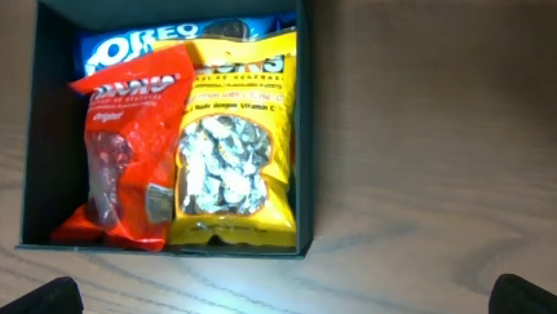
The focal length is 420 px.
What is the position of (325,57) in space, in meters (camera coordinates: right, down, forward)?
(0.039, -0.083, 0.350)

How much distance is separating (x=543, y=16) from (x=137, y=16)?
1.042 feet

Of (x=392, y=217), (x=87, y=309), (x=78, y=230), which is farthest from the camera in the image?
(x=87, y=309)

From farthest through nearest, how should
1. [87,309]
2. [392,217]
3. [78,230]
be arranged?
1. [87,309]
2. [392,217]
3. [78,230]

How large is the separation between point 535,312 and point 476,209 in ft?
0.872

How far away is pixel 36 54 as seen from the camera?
306mm

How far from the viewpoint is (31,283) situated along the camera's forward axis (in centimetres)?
36.8

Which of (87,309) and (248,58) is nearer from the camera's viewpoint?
(248,58)

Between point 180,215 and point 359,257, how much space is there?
5.63 inches

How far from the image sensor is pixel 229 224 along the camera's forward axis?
0.301 metres

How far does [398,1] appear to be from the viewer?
0.345 meters

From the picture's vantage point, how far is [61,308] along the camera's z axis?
0.291ft

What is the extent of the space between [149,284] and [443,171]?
25.9 centimetres

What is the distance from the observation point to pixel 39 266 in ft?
1.209

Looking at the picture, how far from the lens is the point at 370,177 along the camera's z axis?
335 millimetres

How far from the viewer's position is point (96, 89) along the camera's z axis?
13.18 inches

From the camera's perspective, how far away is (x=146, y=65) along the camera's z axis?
0.312 m

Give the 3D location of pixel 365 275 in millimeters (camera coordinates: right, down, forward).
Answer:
(68, 93, 329)

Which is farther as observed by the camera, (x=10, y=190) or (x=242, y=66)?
(x=10, y=190)

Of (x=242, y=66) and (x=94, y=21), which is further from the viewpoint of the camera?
(x=94, y=21)

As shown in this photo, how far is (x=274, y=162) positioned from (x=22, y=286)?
26.2 centimetres

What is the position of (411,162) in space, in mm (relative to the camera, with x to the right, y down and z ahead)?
(105, 4, 332)

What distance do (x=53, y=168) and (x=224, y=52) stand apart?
0.158m
